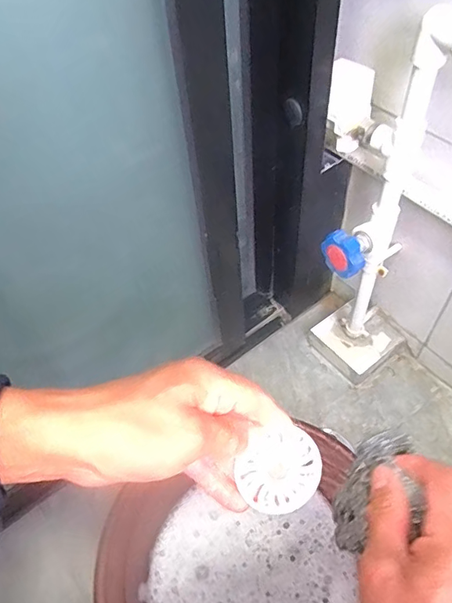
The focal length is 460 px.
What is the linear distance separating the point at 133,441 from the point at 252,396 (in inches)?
3.29

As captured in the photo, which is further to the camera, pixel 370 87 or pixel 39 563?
pixel 39 563

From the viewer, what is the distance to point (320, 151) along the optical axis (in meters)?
0.537

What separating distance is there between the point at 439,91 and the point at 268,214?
0.253m

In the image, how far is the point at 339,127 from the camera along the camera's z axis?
1.643 feet

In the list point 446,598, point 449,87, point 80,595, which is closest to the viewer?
point 446,598

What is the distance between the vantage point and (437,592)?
22.3 centimetres

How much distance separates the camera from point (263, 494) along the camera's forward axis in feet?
1.016

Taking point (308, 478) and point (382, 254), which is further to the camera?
point (382, 254)

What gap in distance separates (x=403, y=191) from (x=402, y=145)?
5.9cm

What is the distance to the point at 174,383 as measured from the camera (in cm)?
26.3

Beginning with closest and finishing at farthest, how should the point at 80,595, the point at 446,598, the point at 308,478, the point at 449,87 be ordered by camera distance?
the point at 446,598
the point at 308,478
the point at 449,87
the point at 80,595

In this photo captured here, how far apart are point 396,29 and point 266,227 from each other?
28.0cm

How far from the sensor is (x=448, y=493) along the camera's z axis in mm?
254

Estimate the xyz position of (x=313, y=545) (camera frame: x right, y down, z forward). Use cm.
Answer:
(10.6, 29.7, 55.8)

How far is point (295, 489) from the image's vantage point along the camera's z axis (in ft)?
1.023

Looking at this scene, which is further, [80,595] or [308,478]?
[80,595]

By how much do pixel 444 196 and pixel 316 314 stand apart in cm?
32.4

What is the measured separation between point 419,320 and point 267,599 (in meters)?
0.416

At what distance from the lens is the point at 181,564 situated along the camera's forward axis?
0.554 metres

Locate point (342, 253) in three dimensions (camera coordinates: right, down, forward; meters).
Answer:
(0.130, -0.053, 0.512)

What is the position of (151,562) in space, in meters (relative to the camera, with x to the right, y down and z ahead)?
(-0.090, 0.315, 0.556)

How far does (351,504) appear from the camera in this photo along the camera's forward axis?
0.992 feet
